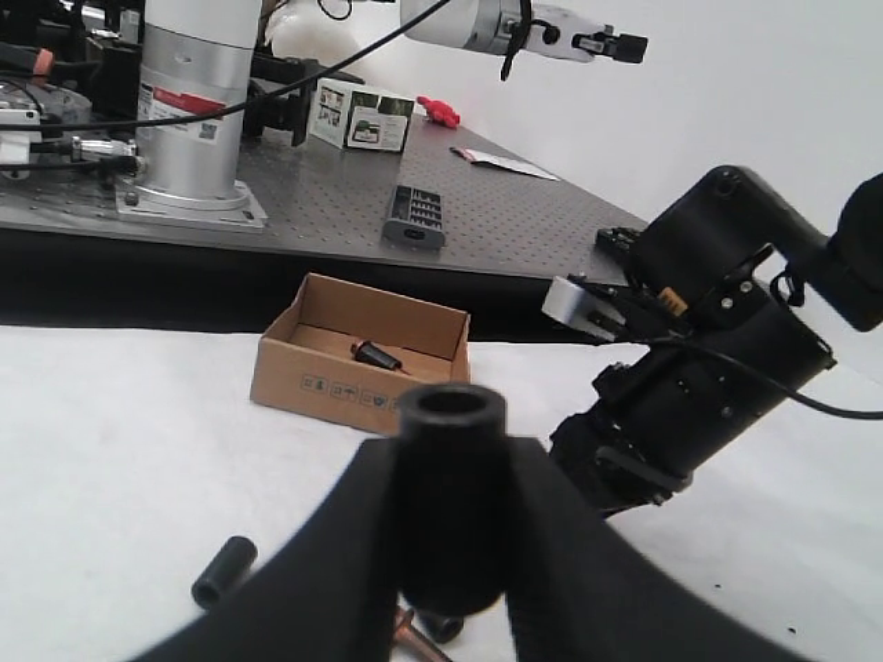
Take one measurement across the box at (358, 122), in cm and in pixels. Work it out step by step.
Real span ≈ 10.2 cm
Edge pixels: (353, 148), (367, 86)
Span in the image = √((367 - 353)² + (148 - 86)²) = 64 px
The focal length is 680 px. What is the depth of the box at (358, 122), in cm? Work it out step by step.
Distance from the camera = focal length × real span / span in the image = 680 × 10.2 / 64 = 108.4 cm
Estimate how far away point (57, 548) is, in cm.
33.0
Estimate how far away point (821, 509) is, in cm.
55.3
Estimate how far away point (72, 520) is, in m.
0.348
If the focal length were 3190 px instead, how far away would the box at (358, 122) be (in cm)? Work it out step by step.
Distance from the camera = focal length × real span / span in the image = 3190 × 10.2 / 64 = 508.4 cm
